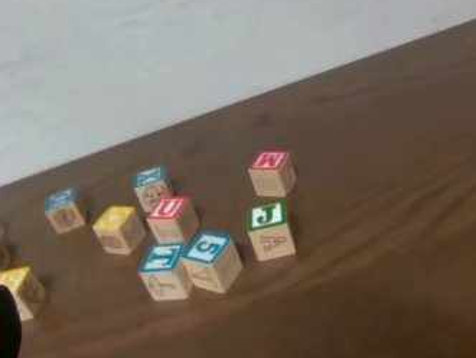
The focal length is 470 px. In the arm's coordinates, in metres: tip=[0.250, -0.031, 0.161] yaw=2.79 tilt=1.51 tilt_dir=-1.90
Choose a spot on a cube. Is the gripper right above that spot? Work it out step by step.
Cube: pixel (270, 228)
Spot straight below the gripper: below the picture
Error right in the picture ~ -0.025 m
Error up in the picture ~ 0.210 m
Picture right, in the arm's axes = (cos(yaw), sin(yaw)) = (cos(2.79), sin(2.79)) = (-0.939, 0.344)
Picture up, in the arm's axes = (-sin(yaw), cos(yaw)) = (-0.344, -0.939)
Move = error right * picture right + error up * picture up = -0.025 * (-0.939, 0.344) + 0.210 * (-0.344, -0.939) = (-0.049, -0.206) m
New position = tip + move = (0.250, -0.031) + (-0.049, -0.206) = (0.201, -0.237) m
Length of the move = sqrt((-0.049)**2 + (-0.206)**2) = 0.212 m
Lined up (within 0.02 m)? 0.212 >= 0.02, so no
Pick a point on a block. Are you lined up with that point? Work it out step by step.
Block: pixel (212, 260)
Spot straight below the gripper: below the picture
Error right in the picture ~ -0.068 m
Error up in the picture ~ 0.187 m
Picture right, in the arm's axes = (cos(yaw), sin(yaw)) = (cos(2.79), sin(2.79)) = (-0.939, 0.344)
Picture up, in the arm's axes = (-sin(yaw), cos(yaw)) = (-0.344, -0.939)
Move = error right * picture right + error up * picture up = -0.068 * (-0.939, 0.344) + 0.187 * (-0.344, -0.939) = (0.000, -0.199) m
New position = tip + move = (0.250, -0.031) + (0.000, -0.199) = (0.250, -0.230) m
Length of the move = sqrt(0.000**2 + (-0.199)**2) = 0.199 m
Lined up (within 0.02 m)? 0.199 >= 0.02, so no
